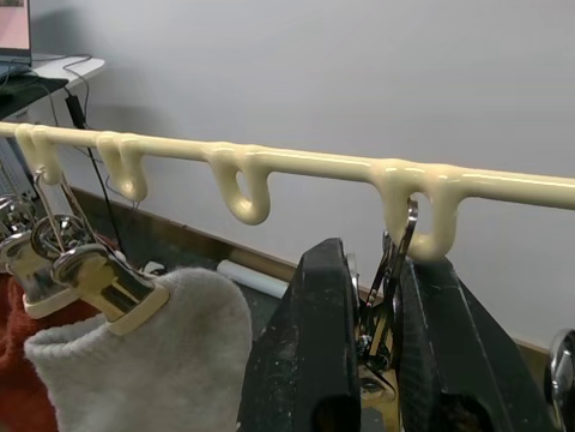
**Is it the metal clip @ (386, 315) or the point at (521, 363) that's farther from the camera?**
the metal clip @ (386, 315)

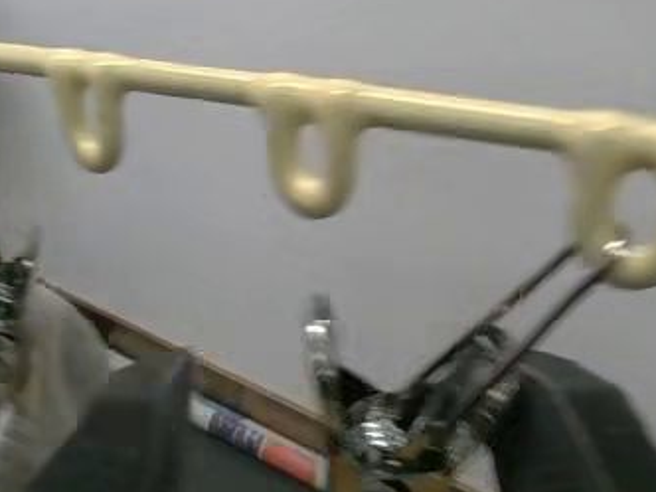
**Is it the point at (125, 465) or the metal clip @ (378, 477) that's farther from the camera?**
the metal clip @ (378, 477)

